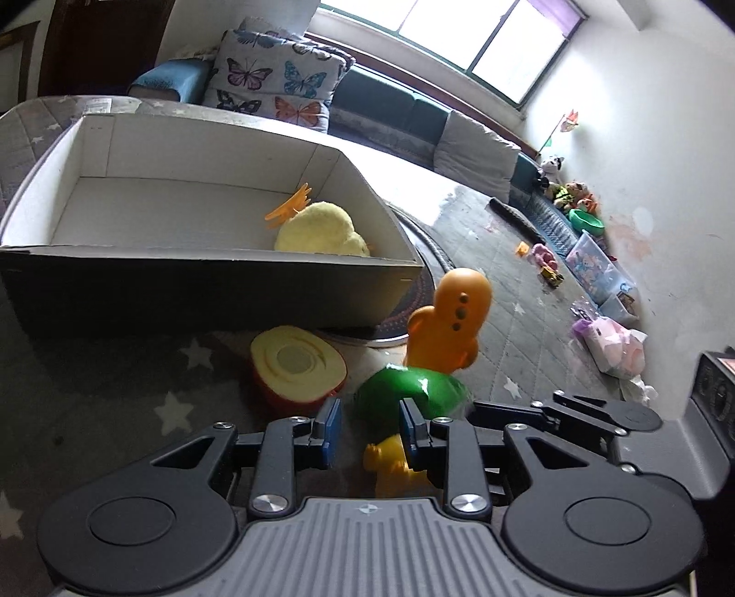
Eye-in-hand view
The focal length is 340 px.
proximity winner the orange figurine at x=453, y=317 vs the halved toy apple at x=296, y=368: The halved toy apple.
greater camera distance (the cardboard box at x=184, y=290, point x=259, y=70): Point x=259, y=70.
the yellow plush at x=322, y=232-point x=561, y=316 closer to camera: The yellow plush at x=322, y=232.
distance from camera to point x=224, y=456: 79 mm.
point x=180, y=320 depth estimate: 186 mm.
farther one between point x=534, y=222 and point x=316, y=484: Point x=534, y=222.
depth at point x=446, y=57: 2120 mm.
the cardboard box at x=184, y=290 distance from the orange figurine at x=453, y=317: 166 mm.
